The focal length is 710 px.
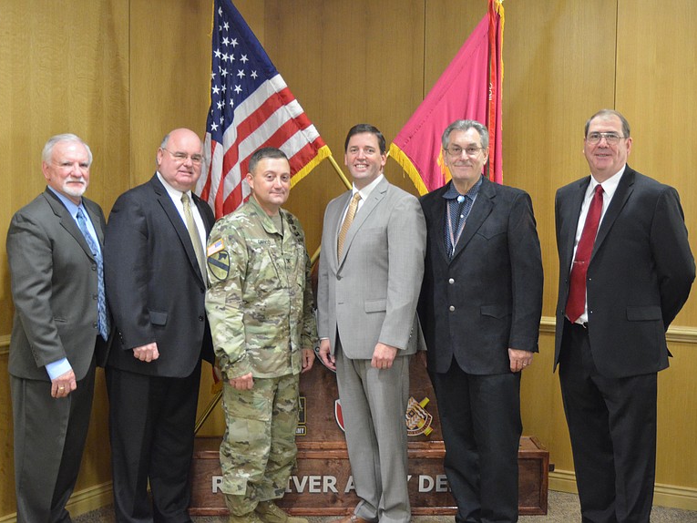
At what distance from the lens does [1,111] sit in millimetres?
2979

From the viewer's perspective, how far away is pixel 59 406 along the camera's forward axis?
109 inches

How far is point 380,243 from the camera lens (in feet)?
9.76

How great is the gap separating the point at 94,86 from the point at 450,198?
5.89ft

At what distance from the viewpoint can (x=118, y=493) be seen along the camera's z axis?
3003mm

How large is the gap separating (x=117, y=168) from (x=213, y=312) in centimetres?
114

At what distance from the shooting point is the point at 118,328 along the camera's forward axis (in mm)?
2855

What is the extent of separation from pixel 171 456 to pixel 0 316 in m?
0.94

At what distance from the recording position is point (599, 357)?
2675 millimetres

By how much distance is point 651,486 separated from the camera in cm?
273

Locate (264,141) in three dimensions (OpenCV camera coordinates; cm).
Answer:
(-41, -59, 351)

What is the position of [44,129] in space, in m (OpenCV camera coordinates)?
(-1.35, -0.58, 3.16)

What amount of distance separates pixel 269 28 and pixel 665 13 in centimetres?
224

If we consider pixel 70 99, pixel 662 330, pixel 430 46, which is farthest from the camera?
pixel 430 46

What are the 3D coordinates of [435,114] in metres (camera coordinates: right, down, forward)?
(0.43, -0.73, 3.54)

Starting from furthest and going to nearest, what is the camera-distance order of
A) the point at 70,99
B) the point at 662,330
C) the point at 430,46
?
the point at 430,46, the point at 70,99, the point at 662,330

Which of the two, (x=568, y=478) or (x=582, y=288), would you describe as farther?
(x=568, y=478)

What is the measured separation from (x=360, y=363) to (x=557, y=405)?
55.0 inches

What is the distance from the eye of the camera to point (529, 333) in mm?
2800

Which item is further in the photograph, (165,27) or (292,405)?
(165,27)

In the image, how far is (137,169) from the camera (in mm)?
3681

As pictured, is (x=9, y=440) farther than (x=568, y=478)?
No

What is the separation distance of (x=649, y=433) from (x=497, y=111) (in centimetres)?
164
